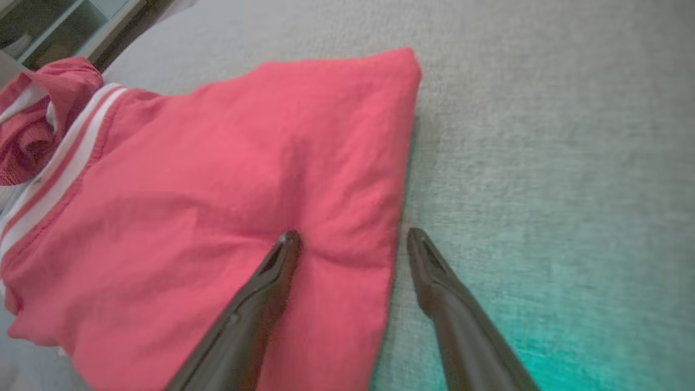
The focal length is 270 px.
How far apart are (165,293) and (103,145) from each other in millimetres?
116

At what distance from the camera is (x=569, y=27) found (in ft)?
0.364

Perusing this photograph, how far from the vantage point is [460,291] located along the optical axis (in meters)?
0.075

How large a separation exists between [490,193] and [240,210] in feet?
0.305

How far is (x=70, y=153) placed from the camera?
0.147 metres

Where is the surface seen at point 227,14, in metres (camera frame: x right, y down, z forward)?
(-0.127, -0.215, 0.276)

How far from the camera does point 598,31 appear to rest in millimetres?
106

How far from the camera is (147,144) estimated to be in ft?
0.440

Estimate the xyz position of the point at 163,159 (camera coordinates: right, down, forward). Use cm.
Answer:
(-8.6, -2.7, 12.3)

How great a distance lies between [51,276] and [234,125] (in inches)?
4.58

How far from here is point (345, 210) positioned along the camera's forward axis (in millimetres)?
96

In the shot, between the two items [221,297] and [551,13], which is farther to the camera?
[551,13]

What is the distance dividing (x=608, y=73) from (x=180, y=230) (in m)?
0.177

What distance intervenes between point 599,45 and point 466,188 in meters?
0.083

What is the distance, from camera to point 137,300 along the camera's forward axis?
10.3 centimetres

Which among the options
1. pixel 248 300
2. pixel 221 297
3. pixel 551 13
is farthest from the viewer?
pixel 551 13

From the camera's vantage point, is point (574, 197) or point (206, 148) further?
point (206, 148)

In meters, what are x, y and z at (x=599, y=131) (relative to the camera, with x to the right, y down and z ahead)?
(0.088, -0.031, 0.091)

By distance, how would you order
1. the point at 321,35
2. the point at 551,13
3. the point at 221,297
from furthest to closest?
the point at 321,35 > the point at 551,13 > the point at 221,297

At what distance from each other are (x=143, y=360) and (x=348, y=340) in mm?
76

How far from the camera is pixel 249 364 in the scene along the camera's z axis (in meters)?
0.065

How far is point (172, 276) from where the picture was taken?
0.333 feet

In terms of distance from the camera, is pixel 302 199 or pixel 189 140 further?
pixel 189 140
